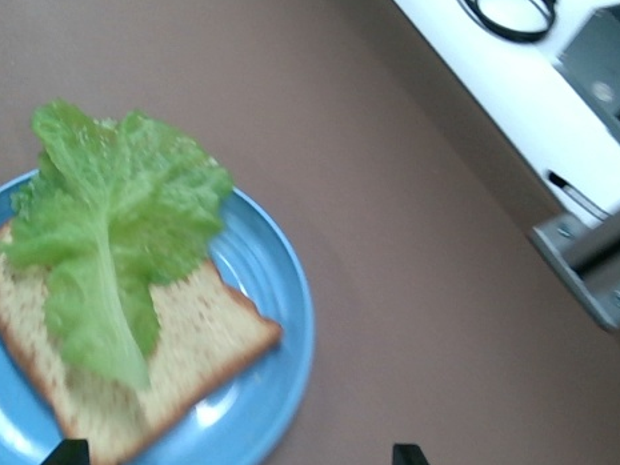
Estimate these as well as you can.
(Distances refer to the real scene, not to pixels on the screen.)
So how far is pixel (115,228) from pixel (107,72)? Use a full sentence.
Measured point to point, pixel (115,228) and pixel (107,72) are 165 mm apart.
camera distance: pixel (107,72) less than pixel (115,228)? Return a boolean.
false
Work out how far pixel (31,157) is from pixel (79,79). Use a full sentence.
As the crow flies, pixel (31,157) to pixel (79,79) is 72 mm.
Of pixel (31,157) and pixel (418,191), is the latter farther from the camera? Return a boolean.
true
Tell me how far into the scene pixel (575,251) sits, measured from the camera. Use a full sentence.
Pixel (575,251) has a depth from the camera of 343 mm.
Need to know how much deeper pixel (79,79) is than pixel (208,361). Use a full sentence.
The range offset of pixel (79,79) beyond pixel (208,361) is 102 mm.
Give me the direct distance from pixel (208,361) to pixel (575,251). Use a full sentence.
The Euclidean distance from pixel (208,361) to pixel (575,251) measures 247 mm.
